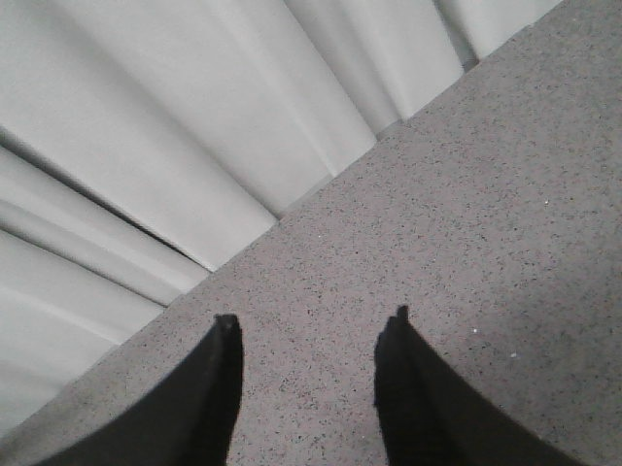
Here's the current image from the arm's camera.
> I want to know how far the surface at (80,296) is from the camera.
Approx. 20.6 inches.
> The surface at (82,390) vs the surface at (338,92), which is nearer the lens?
The surface at (338,92).
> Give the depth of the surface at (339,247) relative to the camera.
Approx. 21.0 inches.
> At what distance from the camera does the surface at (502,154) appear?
Approx. 19.8 inches.
